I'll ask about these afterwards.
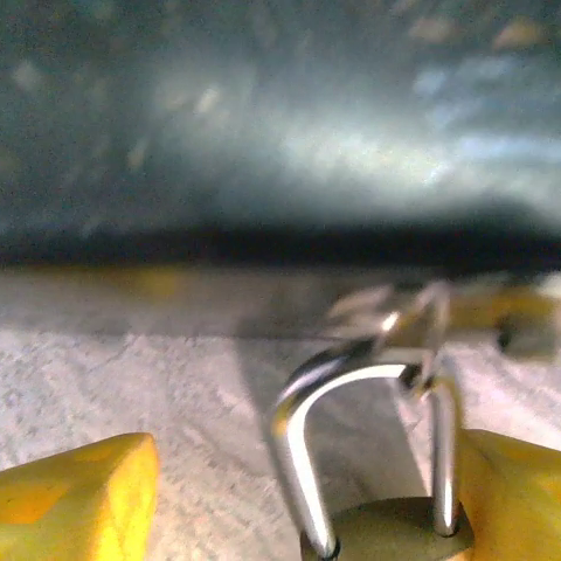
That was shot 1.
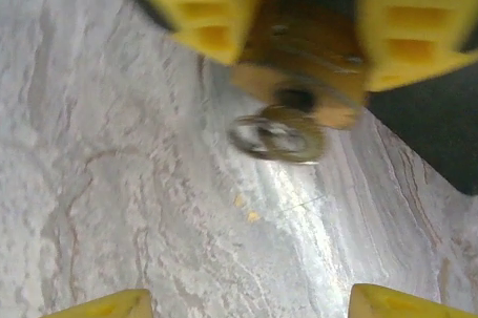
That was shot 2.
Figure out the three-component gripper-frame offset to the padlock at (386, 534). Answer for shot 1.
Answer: 1.5cm to the right; 0.3cm down; 1.5cm back.
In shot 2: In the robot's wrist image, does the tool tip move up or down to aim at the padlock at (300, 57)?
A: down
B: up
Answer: B
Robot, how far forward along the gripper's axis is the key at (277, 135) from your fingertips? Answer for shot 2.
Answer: 0.8cm.
